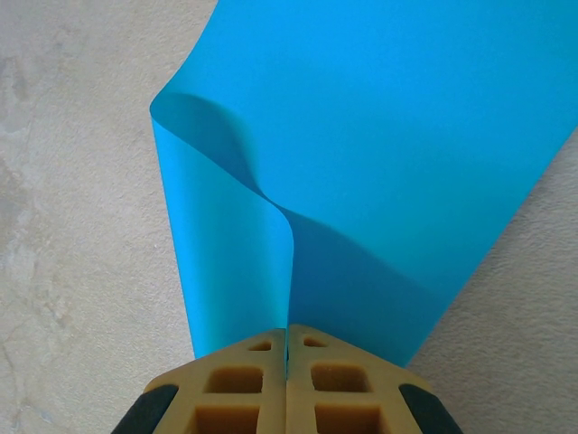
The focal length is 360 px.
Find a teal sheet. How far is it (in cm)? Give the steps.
Pixel: (352, 148)
Edges: (163, 182), (534, 182)
Apparent span = 534 − 163 = 371 px
Physical span ≈ 9.9 cm
Depth = focal length × physical span / apparent span = 360 × 9.9 / 371 = 9.6 cm
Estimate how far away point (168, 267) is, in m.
0.12
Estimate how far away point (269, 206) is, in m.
0.10
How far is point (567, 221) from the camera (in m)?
0.07
